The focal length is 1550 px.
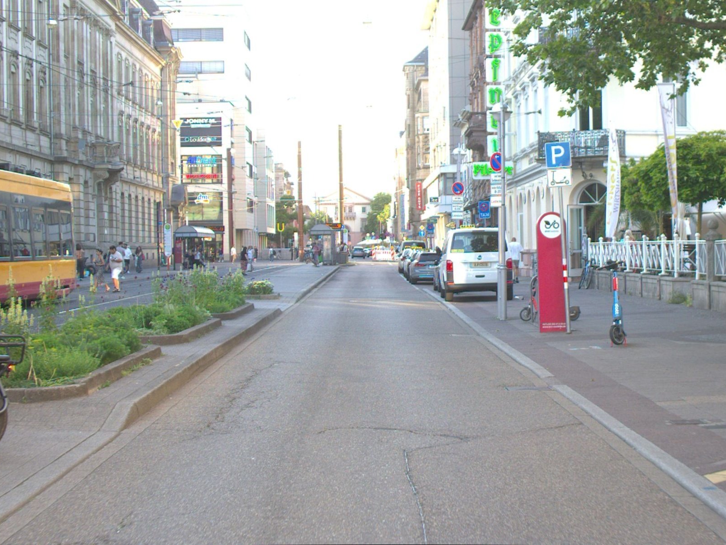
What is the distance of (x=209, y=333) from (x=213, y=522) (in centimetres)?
1438

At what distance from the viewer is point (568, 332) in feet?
87.3

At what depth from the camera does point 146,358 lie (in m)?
18.4

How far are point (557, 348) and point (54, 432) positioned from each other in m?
12.0

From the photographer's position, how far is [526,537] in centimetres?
827

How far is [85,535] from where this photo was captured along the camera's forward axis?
8459 millimetres

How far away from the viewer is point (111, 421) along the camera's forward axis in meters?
13.3

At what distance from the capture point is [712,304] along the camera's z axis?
33.0 metres

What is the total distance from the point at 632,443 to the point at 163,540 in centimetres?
533

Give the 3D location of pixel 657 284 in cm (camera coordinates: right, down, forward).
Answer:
(749, 31, 3948)

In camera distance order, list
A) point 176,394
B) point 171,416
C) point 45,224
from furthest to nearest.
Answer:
point 45,224
point 176,394
point 171,416

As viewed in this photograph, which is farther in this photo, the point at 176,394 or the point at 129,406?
the point at 176,394

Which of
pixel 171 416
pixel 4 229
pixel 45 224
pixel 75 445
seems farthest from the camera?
pixel 45 224

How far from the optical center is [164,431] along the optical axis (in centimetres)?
1336

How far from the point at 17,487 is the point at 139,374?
21.7 ft

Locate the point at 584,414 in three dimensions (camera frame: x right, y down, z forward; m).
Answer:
(2.07, 1.32, 14.52)

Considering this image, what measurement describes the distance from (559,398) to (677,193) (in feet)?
74.5

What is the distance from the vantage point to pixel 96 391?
46.4 feet

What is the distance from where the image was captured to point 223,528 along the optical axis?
874cm

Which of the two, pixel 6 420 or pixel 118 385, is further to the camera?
pixel 118 385

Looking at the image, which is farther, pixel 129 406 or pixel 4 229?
pixel 4 229

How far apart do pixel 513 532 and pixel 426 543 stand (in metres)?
0.63

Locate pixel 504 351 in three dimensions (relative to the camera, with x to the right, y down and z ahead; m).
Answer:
(2.15, 1.19, 23.62)
